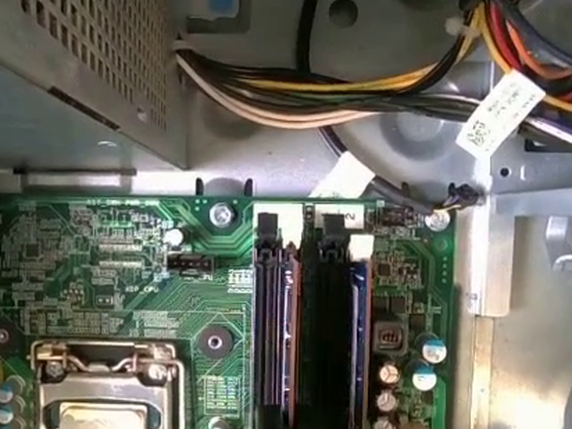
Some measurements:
<question>Report the depth value at the spot at pixel [246, 233]. Roughly is fine.</question>
<answer>7 inches</answer>
<question>Can you measure the spot at pixel [226, 164] to the spot at pixel [547, 136]? Roughly is fine.</question>
<answer>4 inches</answer>
<question>What's the distance from my viewpoint to the spot at pixel [454, 311]? Roughly is fine.</question>
<answer>8 inches</answer>
<question>What depth would a depth sensor at the camera report for the spot at pixel [226, 164]? Roughly is fine.</question>
<answer>8 inches</answer>
